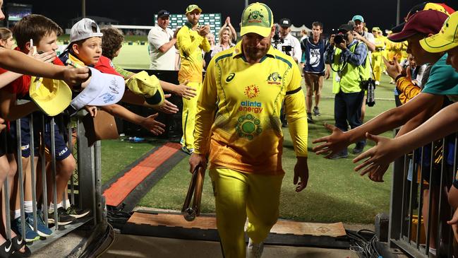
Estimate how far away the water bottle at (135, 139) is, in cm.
968.0
